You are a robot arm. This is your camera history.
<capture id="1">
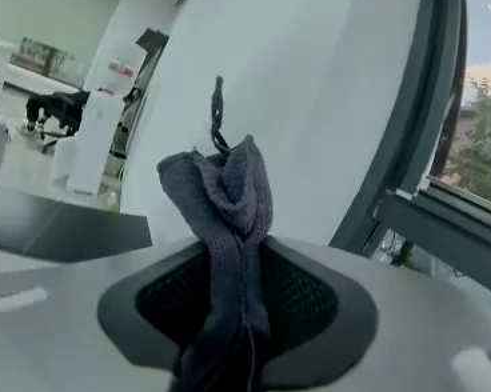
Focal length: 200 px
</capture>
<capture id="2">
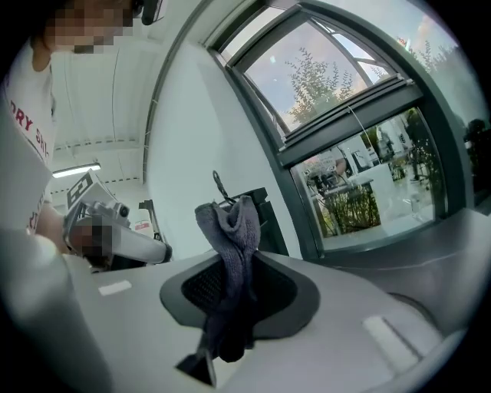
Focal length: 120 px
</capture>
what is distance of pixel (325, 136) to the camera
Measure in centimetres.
37.5
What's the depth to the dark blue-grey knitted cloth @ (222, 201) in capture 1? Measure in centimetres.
10.2
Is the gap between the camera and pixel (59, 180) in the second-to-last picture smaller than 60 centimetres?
no
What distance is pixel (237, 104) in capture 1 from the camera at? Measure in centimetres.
36.2
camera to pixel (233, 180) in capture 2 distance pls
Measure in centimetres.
36.4
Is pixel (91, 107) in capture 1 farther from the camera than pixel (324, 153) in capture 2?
yes
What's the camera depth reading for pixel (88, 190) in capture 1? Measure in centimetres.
160.8
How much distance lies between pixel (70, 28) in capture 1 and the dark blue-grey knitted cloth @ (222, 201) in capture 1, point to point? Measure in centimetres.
471.6
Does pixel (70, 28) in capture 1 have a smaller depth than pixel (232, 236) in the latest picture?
no
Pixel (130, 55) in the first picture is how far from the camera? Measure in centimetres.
114.4
